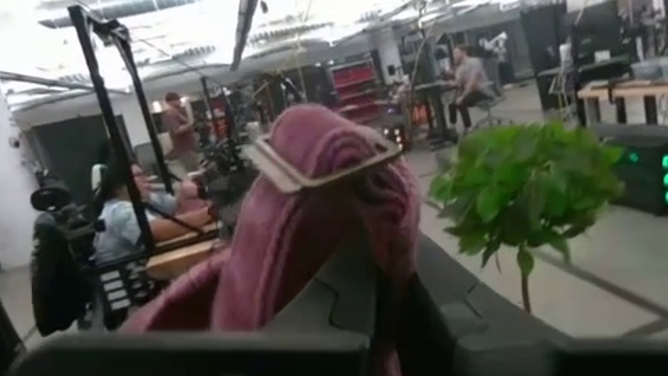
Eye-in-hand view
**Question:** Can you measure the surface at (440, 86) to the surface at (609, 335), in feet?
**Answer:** 11.3 feet

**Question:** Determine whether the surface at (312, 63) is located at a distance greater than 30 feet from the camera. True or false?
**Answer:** False

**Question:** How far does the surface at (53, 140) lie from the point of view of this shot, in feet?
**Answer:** 14.2 feet

